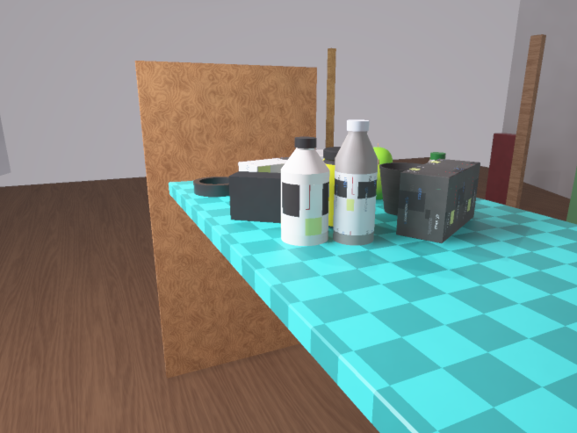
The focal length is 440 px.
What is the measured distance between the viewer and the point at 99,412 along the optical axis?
4.489 ft

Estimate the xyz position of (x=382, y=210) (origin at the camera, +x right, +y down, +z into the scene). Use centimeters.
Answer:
(17.2, -1.1, 79.3)

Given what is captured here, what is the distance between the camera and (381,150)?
1.097 metres

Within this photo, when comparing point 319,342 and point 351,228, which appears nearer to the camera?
point 319,342

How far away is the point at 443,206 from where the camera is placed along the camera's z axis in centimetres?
60.1

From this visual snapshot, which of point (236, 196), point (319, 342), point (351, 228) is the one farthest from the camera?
point (236, 196)

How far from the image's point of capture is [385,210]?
0.780 metres

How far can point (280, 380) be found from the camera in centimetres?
150.3

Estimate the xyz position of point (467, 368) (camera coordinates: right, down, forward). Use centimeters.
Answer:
(13.9, 11.8, 33.2)

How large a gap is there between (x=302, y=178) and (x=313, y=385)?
109.3 centimetres

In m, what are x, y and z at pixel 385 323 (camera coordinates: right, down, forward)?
(0.090, 0.099, 0.400)

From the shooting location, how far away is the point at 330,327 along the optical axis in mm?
395

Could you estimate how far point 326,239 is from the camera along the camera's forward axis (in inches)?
24.58

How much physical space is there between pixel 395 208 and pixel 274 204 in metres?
0.214

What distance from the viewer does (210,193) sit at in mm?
894

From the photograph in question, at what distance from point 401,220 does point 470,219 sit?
6.41 inches

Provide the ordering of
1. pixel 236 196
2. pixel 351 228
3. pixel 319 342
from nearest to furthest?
1. pixel 319 342
2. pixel 351 228
3. pixel 236 196

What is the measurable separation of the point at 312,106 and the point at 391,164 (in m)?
0.760

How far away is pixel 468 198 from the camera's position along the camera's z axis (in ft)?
2.281

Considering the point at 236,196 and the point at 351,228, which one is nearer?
the point at 351,228

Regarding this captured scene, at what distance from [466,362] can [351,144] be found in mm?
328

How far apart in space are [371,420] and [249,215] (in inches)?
17.79
